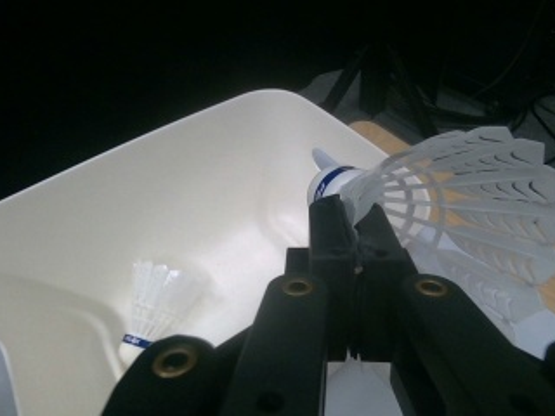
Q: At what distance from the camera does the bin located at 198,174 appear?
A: 33 cm
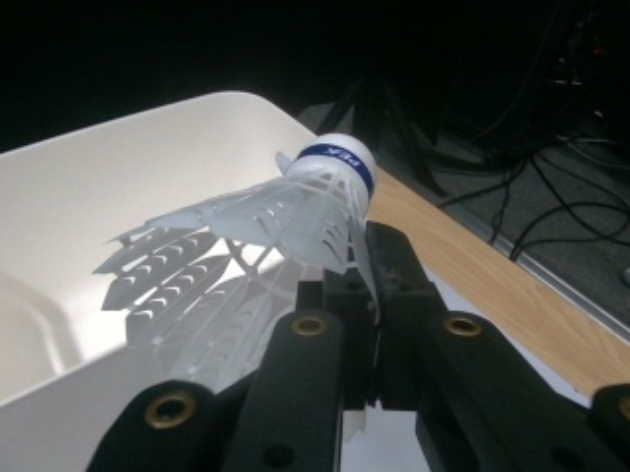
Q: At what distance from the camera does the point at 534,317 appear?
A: 41 cm
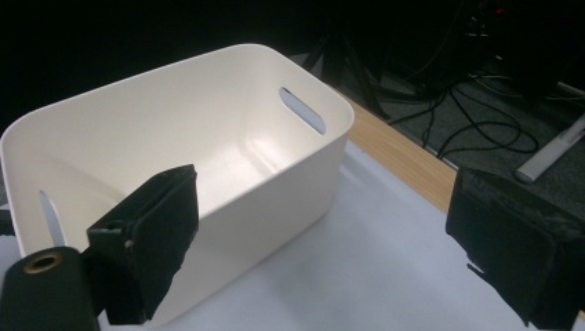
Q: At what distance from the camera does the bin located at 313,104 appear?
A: 32 cm
